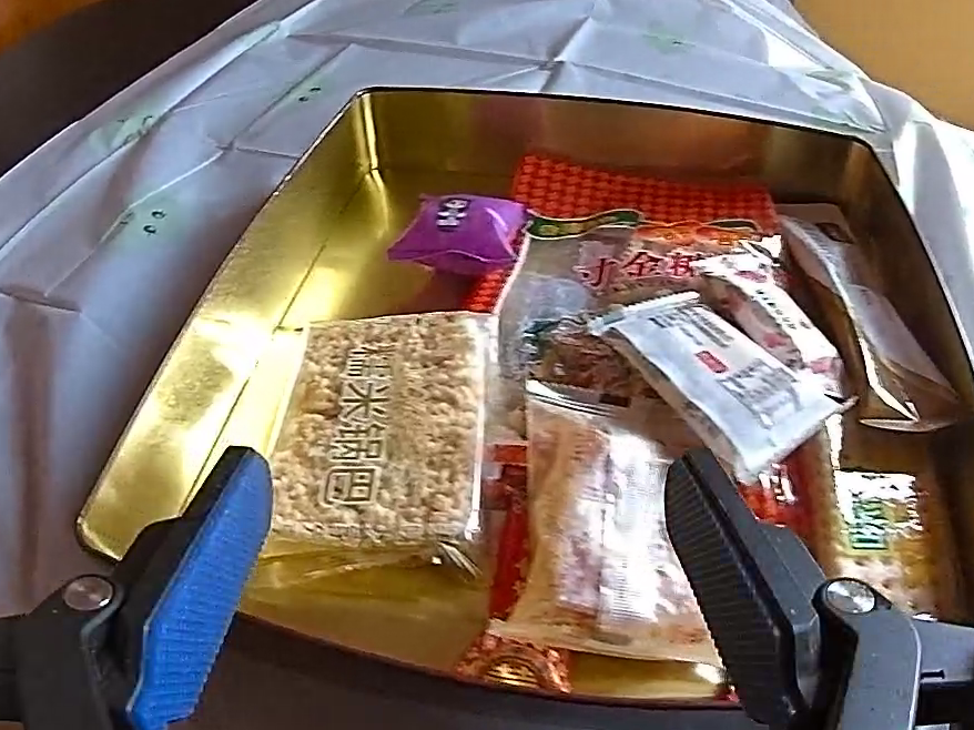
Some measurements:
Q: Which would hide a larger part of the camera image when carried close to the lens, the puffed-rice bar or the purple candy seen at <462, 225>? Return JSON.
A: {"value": "the puffed-rice bar"}
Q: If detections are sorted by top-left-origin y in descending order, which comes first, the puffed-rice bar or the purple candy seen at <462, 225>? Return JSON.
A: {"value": "the puffed-rice bar"}
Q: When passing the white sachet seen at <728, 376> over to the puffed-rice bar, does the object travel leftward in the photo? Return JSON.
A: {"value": "yes"}
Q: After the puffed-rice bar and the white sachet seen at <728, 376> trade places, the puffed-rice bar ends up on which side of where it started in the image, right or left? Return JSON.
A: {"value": "right"}
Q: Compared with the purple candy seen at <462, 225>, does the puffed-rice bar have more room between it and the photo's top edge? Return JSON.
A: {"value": "yes"}
